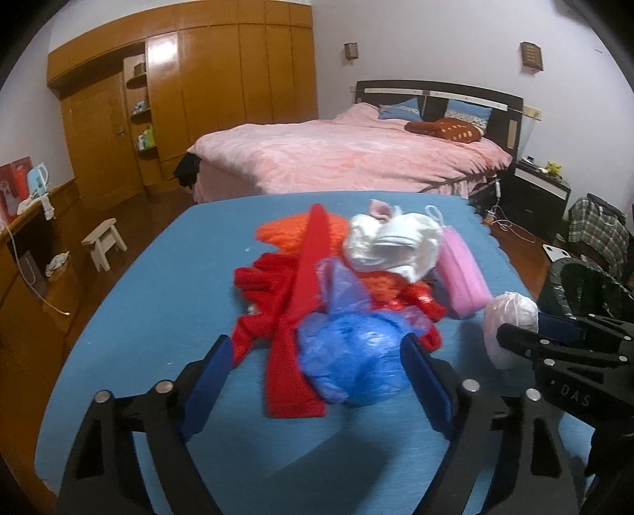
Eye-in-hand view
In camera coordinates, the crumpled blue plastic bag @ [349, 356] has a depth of 141 millimetres.
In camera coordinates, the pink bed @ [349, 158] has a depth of 656 millimetres.
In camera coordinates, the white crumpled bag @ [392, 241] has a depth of 150 millimetres.
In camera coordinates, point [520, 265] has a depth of 1013 millimetres.
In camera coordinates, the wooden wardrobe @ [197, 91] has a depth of 1992 millimetres.
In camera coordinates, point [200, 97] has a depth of 2053 millimetres.
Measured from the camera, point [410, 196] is 442 millimetres away.
